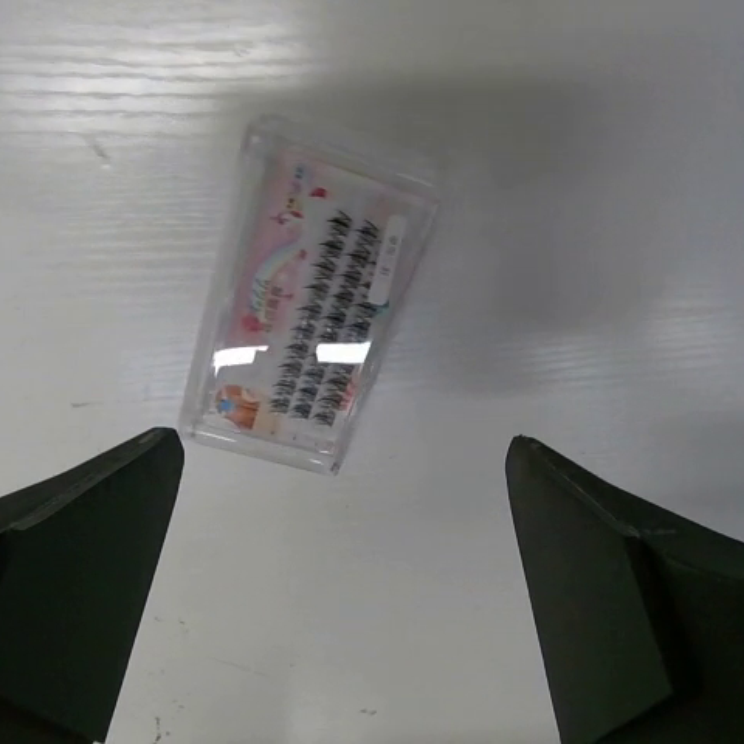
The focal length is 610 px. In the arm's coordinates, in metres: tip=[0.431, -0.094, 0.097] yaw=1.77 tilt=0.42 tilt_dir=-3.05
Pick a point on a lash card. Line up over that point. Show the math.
Lash card: pixel (335, 213)
Going straight down, the gripper lands at: (337, 325)
Error right in the picture ≈ -0.001 m
Error up in the picture ≈ 0.040 m
Picture right, in the arm's axes = (cos(yaw), sin(yaw)) = (cos(1.77), sin(1.77)) = (-0.198, 0.980)
Picture up, in the arm's axes = (-sin(yaw), cos(yaw)) = (-0.980, -0.198)
Move = error right * picture right + error up * picture up = -0.001 * (-0.198, 0.980) + 0.040 * (-0.980, -0.198) = (-0.039, -0.009) m
Target = tip + move = (0.431, -0.094) + (-0.039, -0.009) = (0.392, -0.103) m
Length of the move = sqrt((-0.039)^2 + (-0.009)^2) = 0.040 m
Lined up before the move (within 0.02 m)? 0.040 >= 0.02, so no
